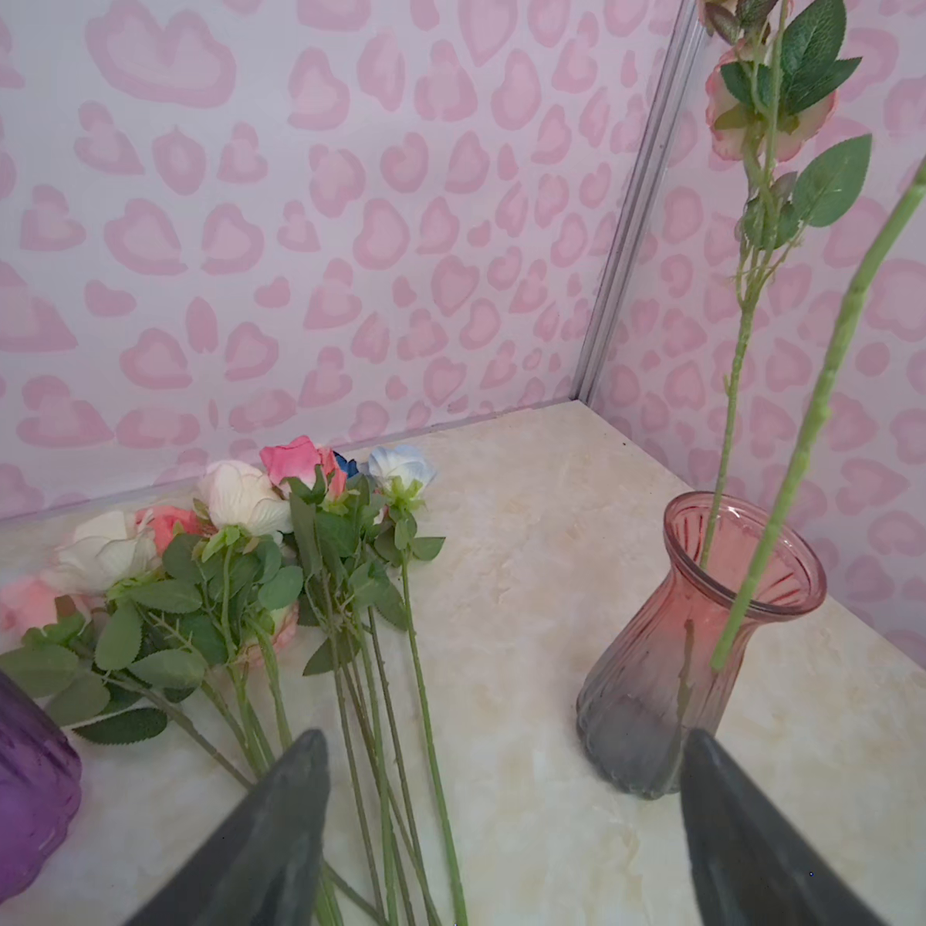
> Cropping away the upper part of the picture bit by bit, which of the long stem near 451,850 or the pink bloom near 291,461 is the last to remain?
the long stem
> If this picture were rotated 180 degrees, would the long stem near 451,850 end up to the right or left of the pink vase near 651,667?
right
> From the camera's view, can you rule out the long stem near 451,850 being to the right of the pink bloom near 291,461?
no
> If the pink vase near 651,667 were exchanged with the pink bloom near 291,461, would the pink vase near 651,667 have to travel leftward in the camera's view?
yes
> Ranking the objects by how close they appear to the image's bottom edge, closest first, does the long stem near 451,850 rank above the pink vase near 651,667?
yes
